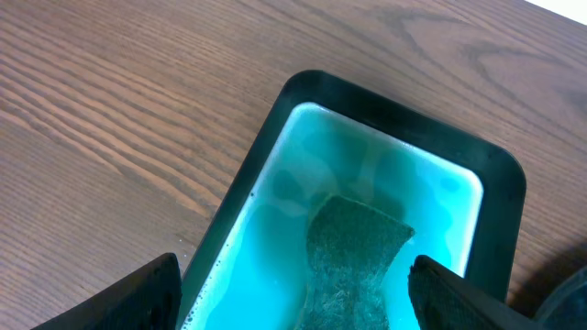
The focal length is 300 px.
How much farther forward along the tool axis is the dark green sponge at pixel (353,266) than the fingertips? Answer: 7.2 centimetres
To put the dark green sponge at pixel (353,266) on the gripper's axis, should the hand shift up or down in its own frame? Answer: Down
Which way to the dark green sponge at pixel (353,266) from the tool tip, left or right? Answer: Right
